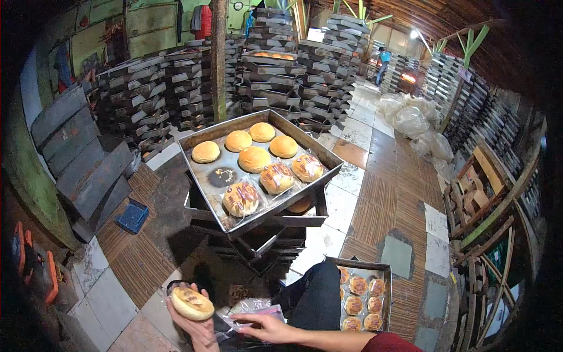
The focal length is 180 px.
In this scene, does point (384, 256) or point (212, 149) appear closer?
point (212, 149)

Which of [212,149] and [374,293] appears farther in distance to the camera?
[374,293]

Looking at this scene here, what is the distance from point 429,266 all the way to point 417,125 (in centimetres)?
204.3

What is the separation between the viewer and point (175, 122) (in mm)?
1812

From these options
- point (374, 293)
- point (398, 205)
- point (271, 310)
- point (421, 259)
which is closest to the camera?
point (271, 310)

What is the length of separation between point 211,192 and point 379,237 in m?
1.19

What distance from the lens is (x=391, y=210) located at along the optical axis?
50.63 inches

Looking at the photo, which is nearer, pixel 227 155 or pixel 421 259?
pixel 227 155

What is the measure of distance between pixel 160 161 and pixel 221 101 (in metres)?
0.78

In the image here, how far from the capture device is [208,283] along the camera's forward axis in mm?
816

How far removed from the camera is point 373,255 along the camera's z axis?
1.00m

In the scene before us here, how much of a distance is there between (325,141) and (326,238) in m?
1.04

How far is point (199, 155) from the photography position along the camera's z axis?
1.776 feet

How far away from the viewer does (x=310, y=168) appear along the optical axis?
530 mm

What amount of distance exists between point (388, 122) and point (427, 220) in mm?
1824

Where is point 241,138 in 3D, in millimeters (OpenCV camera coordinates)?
(-126, -131, 607)

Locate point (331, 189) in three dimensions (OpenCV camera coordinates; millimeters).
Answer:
(416, 103, 1361)

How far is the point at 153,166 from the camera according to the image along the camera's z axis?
133.1 cm

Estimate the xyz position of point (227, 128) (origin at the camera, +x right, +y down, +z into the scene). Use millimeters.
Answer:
(-193, -184, 656)

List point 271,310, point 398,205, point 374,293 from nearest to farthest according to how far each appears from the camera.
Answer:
point 271,310
point 374,293
point 398,205

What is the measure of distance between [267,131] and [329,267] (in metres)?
0.55

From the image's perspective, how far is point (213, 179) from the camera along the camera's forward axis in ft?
1.69

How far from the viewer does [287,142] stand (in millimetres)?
600
